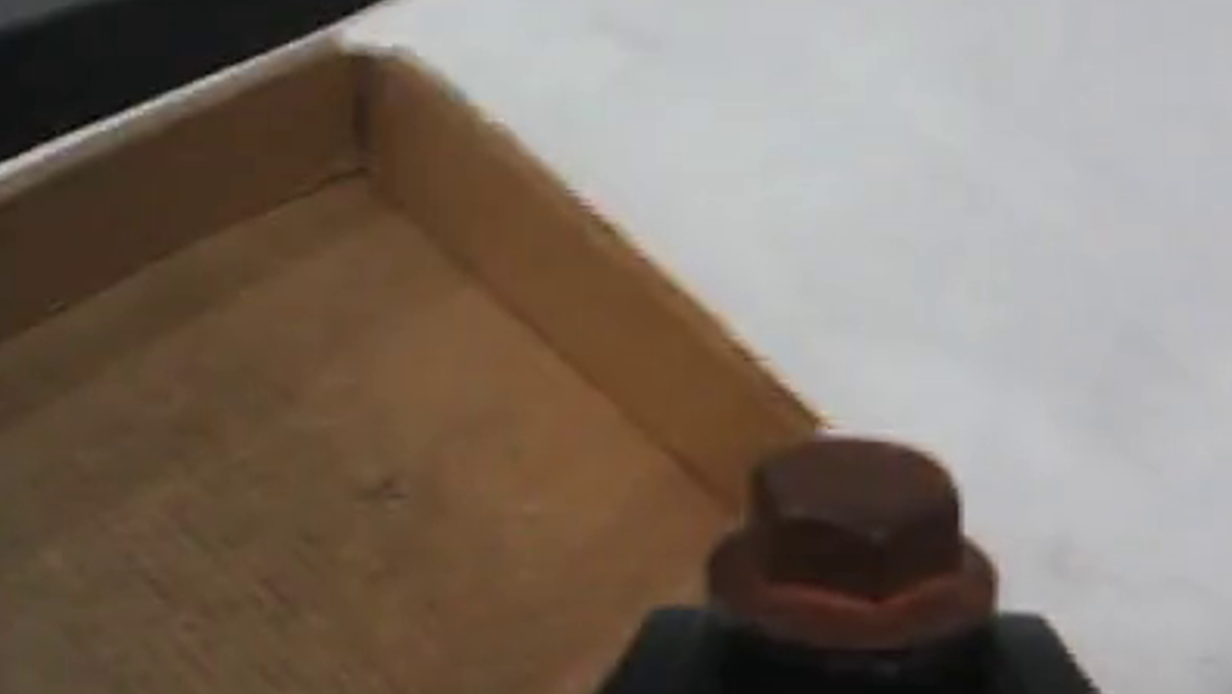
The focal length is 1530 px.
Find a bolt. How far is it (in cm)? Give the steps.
Position in the image: (854, 511)
Endpoints: (751, 519), (959, 519)
Size in the image = 959 - 751 = 208 px
True size ~ 1.5 cm
Distance from the camera = focal length * true size / size in the image = 1530 * 1.5 / 208 = 11.0 cm
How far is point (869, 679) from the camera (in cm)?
9.8
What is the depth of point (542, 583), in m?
0.330
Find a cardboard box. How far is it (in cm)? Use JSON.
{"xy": [272, 455], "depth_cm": 33.3}
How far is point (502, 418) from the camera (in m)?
0.354
